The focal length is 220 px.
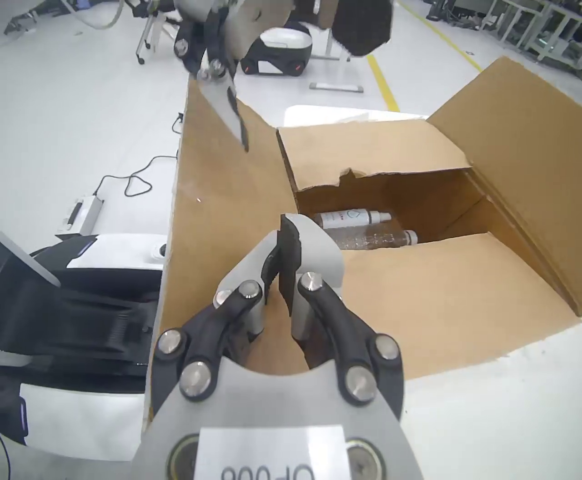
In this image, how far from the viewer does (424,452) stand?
0.770 feet

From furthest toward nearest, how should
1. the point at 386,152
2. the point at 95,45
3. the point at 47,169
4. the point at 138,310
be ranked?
the point at 95,45 → the point at 47,169 → the point at 138,310 → the point at 386,152

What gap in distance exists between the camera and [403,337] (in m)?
0.16

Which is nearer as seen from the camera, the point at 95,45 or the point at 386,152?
the point at 386,152

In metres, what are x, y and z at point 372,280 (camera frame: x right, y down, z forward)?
(0.084, 0.044, 0.200)

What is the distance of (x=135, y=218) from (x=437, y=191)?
48.58 inches

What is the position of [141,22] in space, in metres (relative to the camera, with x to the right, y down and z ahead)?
(-1.763, -2.662, 2.509)

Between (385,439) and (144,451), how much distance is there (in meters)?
0.05

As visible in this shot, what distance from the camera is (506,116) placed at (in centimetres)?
23.4

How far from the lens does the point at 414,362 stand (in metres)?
0.15

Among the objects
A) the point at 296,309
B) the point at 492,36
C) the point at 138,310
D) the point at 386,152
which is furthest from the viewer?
the point at 492,36

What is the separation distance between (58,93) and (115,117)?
0.77 metres

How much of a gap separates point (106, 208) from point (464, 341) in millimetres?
1443

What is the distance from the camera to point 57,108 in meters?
1.57

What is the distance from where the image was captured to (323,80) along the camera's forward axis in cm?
193.6

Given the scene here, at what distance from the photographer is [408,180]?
0.36m

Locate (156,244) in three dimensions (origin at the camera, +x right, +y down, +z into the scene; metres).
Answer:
(-0.379, 0.036, 0.654)

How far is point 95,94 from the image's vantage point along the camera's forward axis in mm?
1679

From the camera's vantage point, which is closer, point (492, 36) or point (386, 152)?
point (386, 152)

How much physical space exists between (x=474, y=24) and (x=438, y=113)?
554.8 cm

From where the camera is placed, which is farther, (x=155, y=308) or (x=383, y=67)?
(x=383, y=67)

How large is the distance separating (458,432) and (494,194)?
0.30 meters

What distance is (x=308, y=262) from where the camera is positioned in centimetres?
9.3
